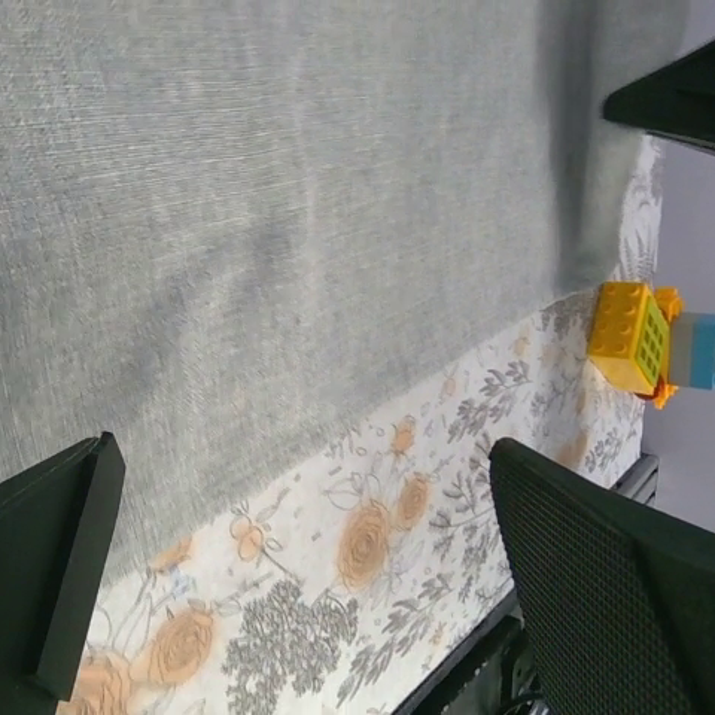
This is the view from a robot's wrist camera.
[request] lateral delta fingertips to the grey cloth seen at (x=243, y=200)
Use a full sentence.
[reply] The horizontal offset in the image from the tool tip to the grey cloth seen at (x=243, y=200) is 2.0 cm to the left.
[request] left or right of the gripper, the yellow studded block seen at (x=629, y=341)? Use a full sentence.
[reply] Relative to the gripper, the yellow studded block seen at (x=629, y=341) is on the right.
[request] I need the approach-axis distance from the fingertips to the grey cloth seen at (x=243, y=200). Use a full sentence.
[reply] Ignoring sideways offset, the grey cloth seen at (x=243, y=200) is ahead of the fingertips along the gripper's pointing direction by 9.9 cm.
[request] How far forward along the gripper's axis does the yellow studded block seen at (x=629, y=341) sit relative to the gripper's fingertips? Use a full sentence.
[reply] In the gripper's forward direction, the gap from the tips to the yellow studded block seen at (x=629, y=341) measures 24.5 cm.
